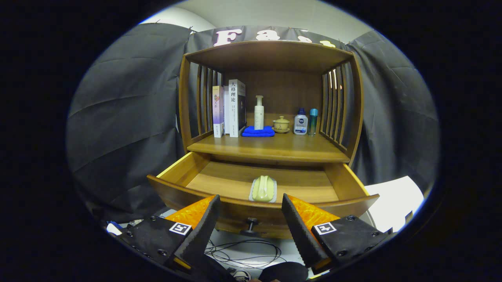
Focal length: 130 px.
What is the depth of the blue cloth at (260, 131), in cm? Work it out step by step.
Actual size: about 12.8 cm
Edge pixels: (243, 131), (274, 131)
Size in the image = 274 - 243 = 31 px
Distance = focal length * actual size / size in the image = 130 * 12.8 / 31 = 53.7 cm
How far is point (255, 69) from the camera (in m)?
0.535
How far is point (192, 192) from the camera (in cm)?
19.1
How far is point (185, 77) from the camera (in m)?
0.321
